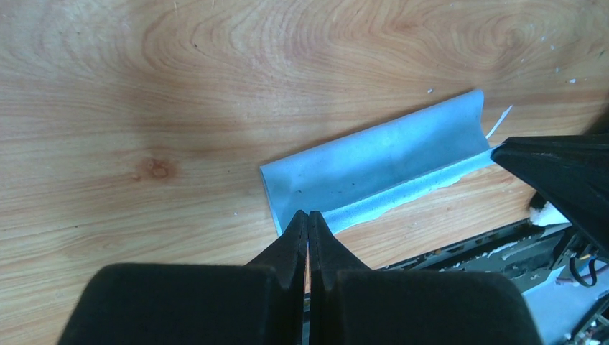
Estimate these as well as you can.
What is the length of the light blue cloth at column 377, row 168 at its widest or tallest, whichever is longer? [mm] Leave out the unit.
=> 131
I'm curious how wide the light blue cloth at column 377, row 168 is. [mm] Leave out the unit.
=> 45
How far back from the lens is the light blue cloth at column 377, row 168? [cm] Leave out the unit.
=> 17.0
